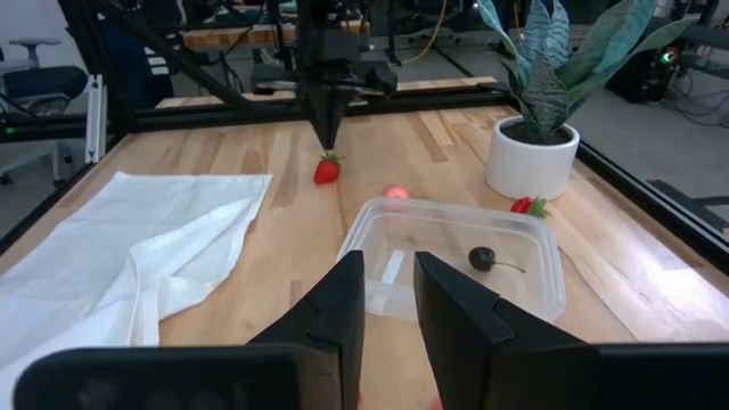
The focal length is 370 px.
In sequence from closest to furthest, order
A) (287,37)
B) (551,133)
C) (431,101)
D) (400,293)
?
(400,293), (551,133), (431,101), (287,37)

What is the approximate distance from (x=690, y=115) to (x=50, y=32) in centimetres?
487.1

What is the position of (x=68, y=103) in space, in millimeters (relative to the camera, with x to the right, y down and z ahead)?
(-1774, -612, 2217)

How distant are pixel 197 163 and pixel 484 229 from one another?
43.7cm

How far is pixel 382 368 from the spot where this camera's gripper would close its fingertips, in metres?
0.200

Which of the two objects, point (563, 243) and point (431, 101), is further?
point (431, 101)

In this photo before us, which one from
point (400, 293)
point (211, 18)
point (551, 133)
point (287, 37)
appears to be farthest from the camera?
point (211, 18)

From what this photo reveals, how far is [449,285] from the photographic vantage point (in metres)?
0.083

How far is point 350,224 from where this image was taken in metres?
0.428

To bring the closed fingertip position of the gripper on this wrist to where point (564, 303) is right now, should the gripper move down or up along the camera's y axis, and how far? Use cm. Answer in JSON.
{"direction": "down", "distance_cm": 5.1}

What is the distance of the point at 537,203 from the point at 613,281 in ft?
0.339

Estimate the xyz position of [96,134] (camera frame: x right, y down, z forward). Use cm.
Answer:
(-43.5, -11.3, 60.0)

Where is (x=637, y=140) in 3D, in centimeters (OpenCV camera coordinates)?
(200.1, -46.4, 267.3)

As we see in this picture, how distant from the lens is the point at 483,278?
0.347m

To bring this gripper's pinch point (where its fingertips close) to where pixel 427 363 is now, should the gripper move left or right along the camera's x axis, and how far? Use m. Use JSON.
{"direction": "right", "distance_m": 0.039}

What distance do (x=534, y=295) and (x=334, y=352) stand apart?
299 millimetres

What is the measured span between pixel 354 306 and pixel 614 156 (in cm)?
299.3

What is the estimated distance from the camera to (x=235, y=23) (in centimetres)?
161.9

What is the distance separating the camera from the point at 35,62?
7.876 ft

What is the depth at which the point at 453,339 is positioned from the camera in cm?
7.7

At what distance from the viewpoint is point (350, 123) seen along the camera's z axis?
676 mm

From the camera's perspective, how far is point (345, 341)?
0.060 meters

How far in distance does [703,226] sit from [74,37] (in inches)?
34.41

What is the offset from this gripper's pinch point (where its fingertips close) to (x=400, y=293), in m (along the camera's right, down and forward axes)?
(0.018, 0.049, 0.173)

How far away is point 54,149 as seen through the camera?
2566mm

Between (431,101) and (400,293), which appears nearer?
(400,293)
